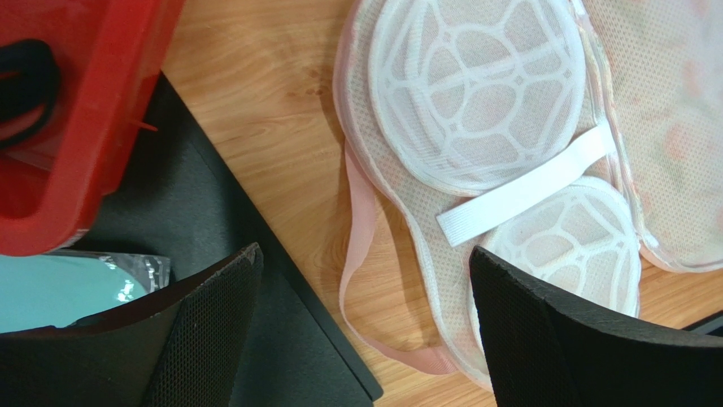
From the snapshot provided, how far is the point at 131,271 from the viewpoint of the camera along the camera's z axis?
179 millimetres

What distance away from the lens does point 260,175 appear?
0.733 ft

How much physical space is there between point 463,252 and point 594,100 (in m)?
0.14

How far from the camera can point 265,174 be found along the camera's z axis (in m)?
0.22

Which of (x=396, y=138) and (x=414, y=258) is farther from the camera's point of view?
(x=414, y=258)

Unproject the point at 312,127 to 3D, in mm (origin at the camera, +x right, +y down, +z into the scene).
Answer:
(-33, -49, 227)

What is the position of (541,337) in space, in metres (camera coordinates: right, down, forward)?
(0.042, 0.031, 0.087)

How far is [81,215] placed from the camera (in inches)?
5.25

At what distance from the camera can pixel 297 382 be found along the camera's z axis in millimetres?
239

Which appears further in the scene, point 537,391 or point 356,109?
point 356,109

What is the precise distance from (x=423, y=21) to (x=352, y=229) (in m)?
0.13

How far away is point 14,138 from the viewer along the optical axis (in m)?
0.18

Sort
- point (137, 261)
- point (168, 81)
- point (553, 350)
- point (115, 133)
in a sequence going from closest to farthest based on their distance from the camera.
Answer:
point (553, 350)
point (115, 133)
point (137, 261)
point (168, 81)

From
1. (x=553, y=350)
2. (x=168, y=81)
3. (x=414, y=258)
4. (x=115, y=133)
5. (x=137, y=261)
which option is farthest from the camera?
(x=414, y=258)

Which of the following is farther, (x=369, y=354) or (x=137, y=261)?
(x=369, y=354)

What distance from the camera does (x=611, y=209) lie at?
25.9 centimetres

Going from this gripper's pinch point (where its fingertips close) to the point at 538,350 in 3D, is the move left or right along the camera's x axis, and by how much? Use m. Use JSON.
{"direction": "right", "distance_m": 0.042}

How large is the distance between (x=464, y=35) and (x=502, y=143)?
0.228 feet

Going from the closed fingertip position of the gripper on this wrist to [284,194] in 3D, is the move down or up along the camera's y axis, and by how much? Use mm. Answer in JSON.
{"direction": "up", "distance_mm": 27}

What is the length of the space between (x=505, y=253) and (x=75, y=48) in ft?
0.90

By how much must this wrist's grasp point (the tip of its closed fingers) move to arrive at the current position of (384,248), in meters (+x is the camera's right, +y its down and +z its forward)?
(0.013, 0.009, 0.099)

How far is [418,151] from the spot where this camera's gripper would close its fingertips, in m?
0.09

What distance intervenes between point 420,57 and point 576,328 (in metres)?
0.18

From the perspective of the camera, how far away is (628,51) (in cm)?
25.1

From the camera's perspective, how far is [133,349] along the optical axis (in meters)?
0.07

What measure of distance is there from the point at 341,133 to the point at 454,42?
0.288 feet

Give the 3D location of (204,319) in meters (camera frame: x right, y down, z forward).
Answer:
(-0.043, 0.029, 0.096)
